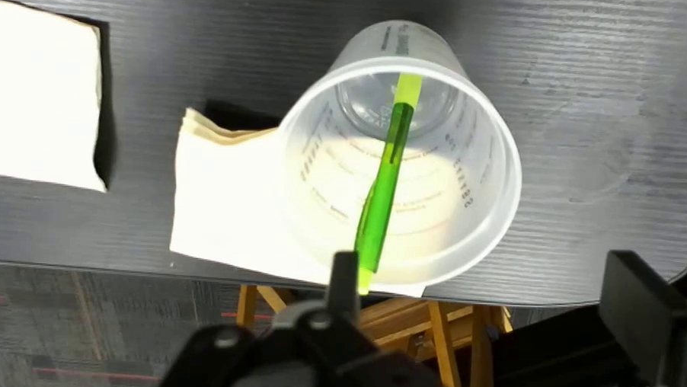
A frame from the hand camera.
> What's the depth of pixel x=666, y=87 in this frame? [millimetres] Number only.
285
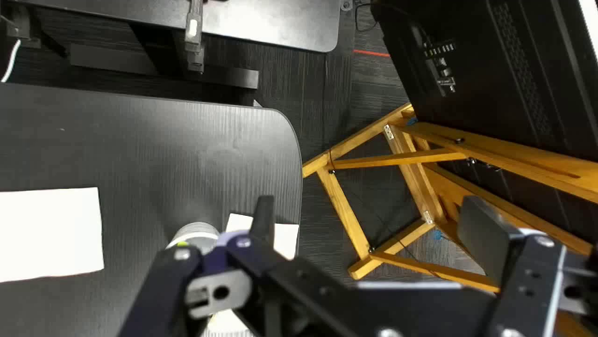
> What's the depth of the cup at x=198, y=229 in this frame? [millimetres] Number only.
408
